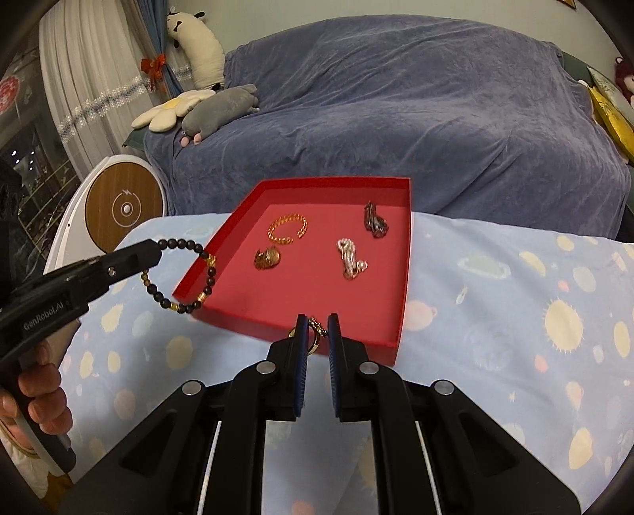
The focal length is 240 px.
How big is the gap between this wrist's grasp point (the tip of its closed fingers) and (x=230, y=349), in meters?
0.156

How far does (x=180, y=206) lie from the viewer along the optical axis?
112.2 centimetres

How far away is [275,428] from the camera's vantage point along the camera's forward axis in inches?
6.80

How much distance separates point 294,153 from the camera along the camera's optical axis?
786 millimetres

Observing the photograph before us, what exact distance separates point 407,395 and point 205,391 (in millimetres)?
65

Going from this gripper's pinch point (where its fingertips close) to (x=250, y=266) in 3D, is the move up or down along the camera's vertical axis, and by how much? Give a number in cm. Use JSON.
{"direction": "up", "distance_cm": 2.4}

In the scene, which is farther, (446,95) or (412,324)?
(446,95)

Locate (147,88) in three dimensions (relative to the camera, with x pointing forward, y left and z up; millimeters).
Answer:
(1025, 1129, 1124)

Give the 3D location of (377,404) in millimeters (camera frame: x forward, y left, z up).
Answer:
(63, -18, -45)

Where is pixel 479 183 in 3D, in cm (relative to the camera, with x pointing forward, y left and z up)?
(60.6, -49.9, 22.7)

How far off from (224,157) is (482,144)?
93.5 centimetres

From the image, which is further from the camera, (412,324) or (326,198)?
(326,198)

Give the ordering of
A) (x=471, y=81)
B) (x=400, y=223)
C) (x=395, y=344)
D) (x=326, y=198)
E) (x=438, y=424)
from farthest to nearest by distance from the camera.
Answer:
(x=471, y=81) > (x=326, y=198) > (x=400, y=223) > (x=395, y=344) > (x=438, y=424)

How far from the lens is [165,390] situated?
0.684 feet

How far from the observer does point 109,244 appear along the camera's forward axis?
2.637 ft

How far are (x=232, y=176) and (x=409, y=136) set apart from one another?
68.6cm

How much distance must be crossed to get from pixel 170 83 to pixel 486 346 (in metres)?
1.966

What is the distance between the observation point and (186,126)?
944 mm

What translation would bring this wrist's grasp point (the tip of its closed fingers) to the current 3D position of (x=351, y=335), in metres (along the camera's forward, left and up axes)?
(0.096, -0.032, -0.038)

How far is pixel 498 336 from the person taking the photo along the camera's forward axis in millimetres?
179

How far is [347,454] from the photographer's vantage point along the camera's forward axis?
0.148m

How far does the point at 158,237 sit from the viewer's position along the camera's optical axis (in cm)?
44.7

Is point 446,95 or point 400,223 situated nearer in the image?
point 400,223

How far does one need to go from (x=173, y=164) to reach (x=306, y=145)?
0.723 metres

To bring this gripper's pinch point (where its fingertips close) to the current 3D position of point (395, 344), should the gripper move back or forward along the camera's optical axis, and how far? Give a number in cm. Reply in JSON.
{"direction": "forward", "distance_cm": 3.1}

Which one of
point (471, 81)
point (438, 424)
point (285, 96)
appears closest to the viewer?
point (438, 424)

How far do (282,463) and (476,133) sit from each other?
85.4cm
